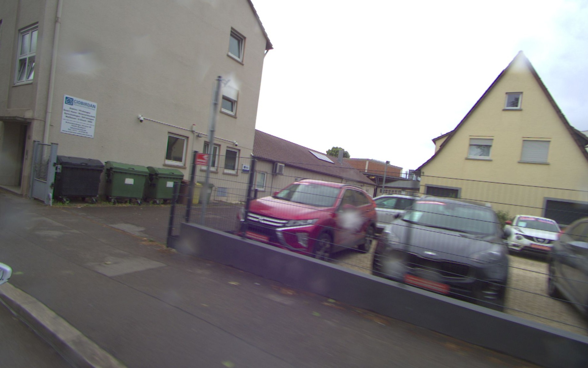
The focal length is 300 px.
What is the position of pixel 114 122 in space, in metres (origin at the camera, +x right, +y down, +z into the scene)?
(-6.80, -2.53, 11.39)

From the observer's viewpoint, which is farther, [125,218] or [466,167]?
[466,167]

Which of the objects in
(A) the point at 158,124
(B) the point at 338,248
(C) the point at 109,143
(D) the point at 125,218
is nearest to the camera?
(B) the point at 338,248

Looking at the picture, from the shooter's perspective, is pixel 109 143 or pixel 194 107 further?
pixel 194 107

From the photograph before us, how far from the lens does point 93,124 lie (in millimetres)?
10784

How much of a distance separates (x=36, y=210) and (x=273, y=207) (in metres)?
7.04

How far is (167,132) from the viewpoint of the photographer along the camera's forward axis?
13256 mm

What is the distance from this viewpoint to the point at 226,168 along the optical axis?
61.8 feet

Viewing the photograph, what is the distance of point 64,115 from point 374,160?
198 ft

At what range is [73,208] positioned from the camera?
9.28m

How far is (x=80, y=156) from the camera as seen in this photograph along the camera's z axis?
10.6 meters

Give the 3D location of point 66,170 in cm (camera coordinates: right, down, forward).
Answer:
(-708, -66, 937)

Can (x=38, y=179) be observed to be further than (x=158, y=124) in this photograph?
No

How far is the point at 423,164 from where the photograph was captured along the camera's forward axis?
19254 mm

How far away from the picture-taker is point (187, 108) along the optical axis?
13986 millimetres

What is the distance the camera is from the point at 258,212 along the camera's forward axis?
5537 mm

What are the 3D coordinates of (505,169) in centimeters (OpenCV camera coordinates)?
(1194, -127, 1718)

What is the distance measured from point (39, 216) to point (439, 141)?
77.9 ft

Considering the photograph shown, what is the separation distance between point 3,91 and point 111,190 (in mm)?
5411

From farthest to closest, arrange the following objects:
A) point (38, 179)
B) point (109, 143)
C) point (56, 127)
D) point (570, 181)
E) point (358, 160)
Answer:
1. point (358, 160)
2. point (570, 181)
3. point (109, 143)
4. point (56, 127)
5. point (38, 179)

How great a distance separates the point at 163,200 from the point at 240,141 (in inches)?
233

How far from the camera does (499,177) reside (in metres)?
17.3

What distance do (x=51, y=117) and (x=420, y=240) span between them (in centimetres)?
1148
